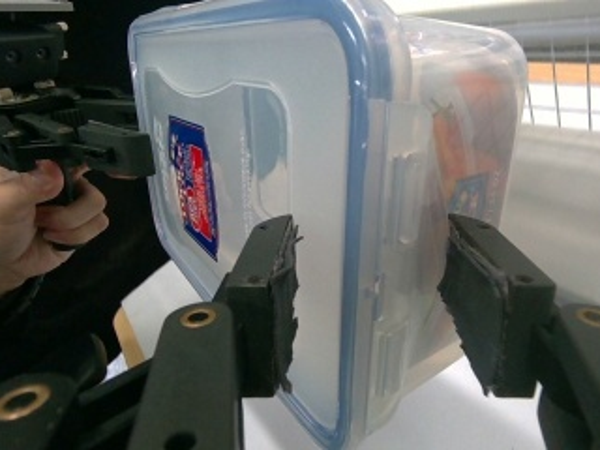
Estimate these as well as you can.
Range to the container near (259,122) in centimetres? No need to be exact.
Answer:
13 centimeters
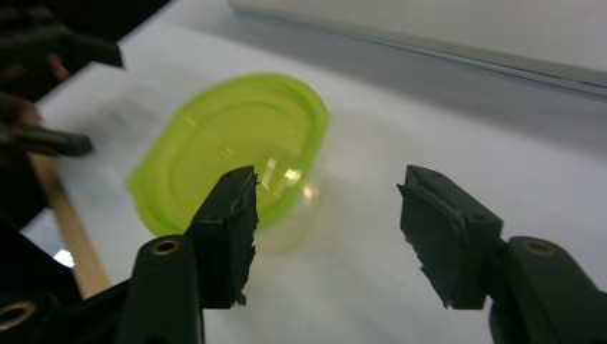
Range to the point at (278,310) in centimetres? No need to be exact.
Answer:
17 centimeters
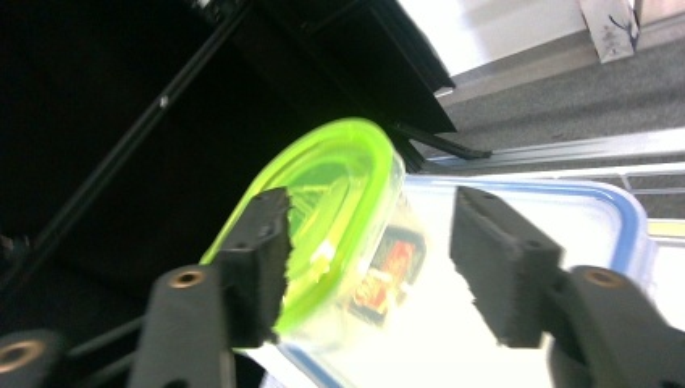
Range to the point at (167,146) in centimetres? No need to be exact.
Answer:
101 centimeters
